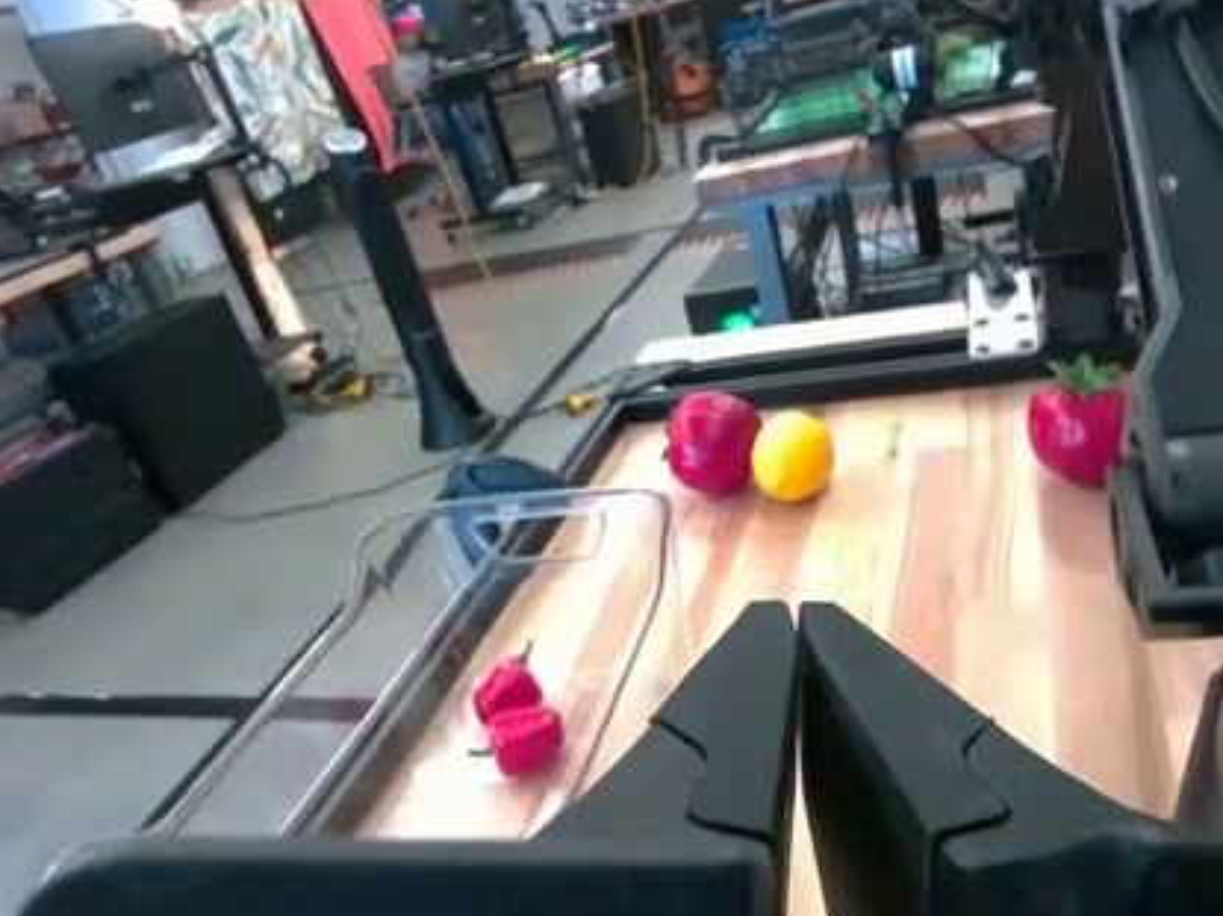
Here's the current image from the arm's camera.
<question>Is the 8 centimeters finger gap wide enough to fit the lemon at (797, 437)?</question>
<answer>yep</answer>
<question>In the wrist camera image, does the lemon at (797, 437) need to be moved right or left to be at the tomato at (1077, 407)?</question>
<answer>right</answer>
